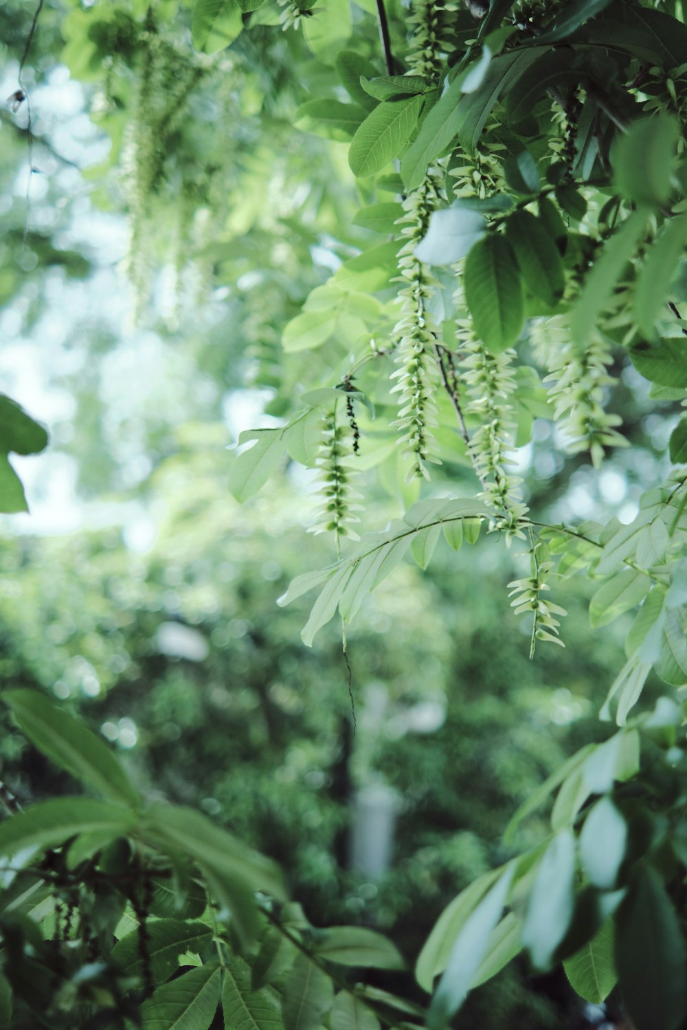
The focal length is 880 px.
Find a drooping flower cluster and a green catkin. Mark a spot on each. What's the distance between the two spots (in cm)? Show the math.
Drooping flower cluster: pixel (416, 337), depth: about 62.6 cm
Green catkin: pixel (336, 482), depth: about 67.0 cm
Difference in the image plane: about 11.6 cm
Depth difference = 67.0 - 62.6 = 4.4 cm
Distance = sqrt(difference in the image plane^2 + depth difference^2) = sqrt(11.6^2 + 4.4^2) = 12.4 cm
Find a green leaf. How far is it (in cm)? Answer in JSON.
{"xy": [216, 859], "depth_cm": 42.0}
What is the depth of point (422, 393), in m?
0.620
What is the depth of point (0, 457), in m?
0.549
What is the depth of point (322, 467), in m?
0.679
